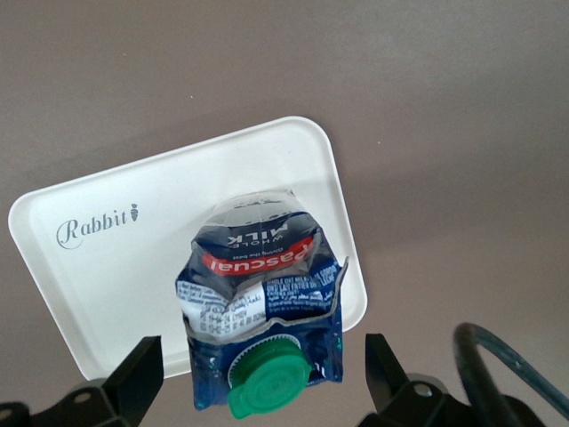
**What is the Euclidean distance from the gripper fingertips to the tray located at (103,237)?
[A] 9.0 inches
[B] 14.4 inches**
[A] 9.0 inches

**how far left or right do the fingers have to go to be in line with the green cap**
0.2 inches to the right

**distance camera the green cap
[A] 15.7 inches
[B] 5.0 inches
[C] 8.8 inches
[D] 27.8 inches**
[B] 5.0 inches

